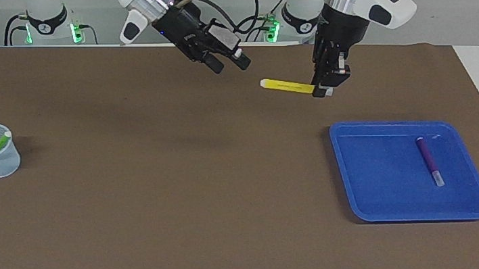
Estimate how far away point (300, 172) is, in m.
1.00
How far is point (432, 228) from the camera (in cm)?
92.2
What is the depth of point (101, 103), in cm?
111.4
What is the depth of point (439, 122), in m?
1.07
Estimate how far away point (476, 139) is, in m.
1.07
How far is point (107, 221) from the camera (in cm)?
92.2
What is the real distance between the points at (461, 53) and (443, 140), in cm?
36.4
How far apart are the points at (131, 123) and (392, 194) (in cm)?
65.1
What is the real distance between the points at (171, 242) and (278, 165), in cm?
32.4
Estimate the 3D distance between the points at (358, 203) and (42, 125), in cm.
78.9
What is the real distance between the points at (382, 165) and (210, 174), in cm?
42.1
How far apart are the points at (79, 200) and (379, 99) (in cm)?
83.4
